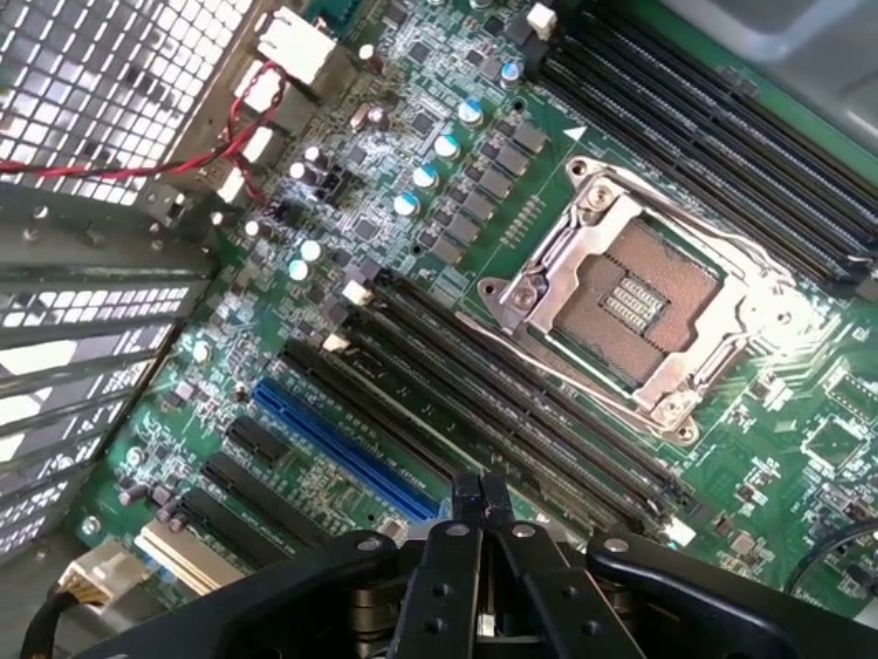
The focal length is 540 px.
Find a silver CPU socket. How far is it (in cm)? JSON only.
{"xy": [642, 310], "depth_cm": 20.3}
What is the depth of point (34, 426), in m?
0.18
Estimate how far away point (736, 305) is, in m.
0.20
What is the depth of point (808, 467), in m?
0.20
